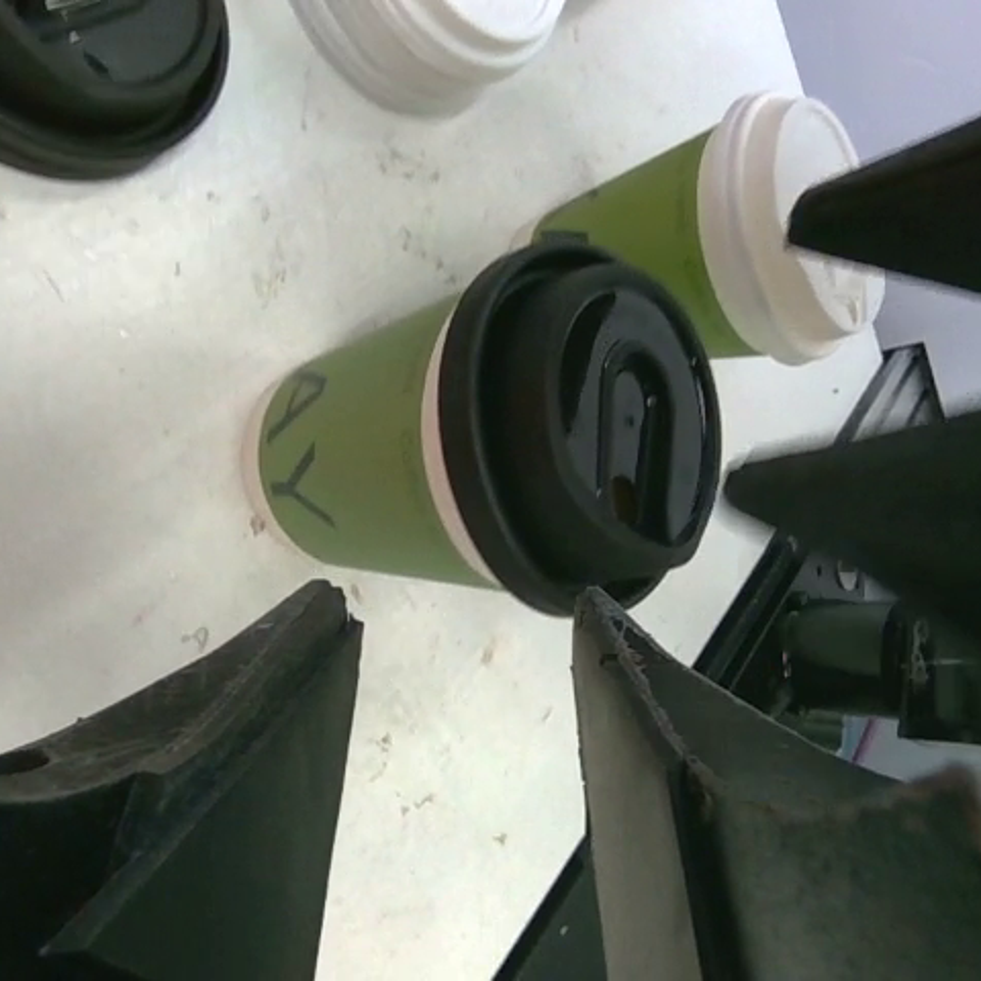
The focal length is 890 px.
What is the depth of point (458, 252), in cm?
33.3
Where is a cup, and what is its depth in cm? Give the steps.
Position in the image: (687, 215)
Edges: (664, 153), (789, 362)
Size in pixels = sqrt((789 - 664)**2 + (362 - 153)**2) = 244 px
True size ~ 8.1 cm
Depth = focal length * true size / size in pixels = 890 * 8.1 / 244 = 29.5 cm
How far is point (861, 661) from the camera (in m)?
0.440
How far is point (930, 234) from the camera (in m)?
0.190
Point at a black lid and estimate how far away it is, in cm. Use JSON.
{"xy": [68, 82], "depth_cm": 20.1}
